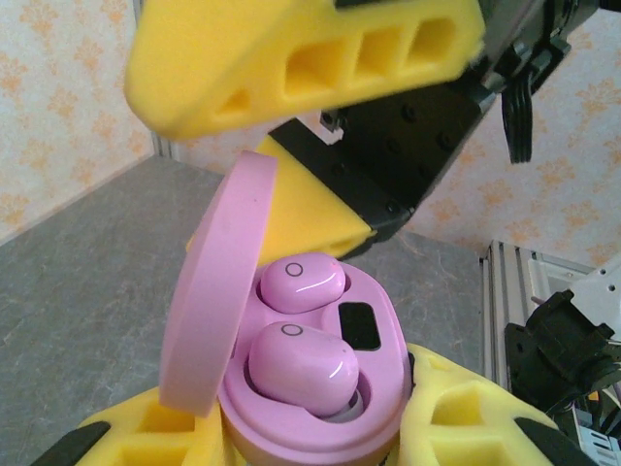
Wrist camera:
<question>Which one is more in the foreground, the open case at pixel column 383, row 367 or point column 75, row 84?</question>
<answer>open case at pixel column 383, row 367</answer>
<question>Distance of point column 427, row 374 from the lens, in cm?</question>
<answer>7.4</answer>
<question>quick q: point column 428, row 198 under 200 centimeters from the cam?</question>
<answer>Yes.</answer>
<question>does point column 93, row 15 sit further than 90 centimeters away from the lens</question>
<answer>No.</answer>
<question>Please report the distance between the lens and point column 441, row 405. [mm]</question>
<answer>68</answer>
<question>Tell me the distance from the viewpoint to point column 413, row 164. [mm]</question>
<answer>133</answer>
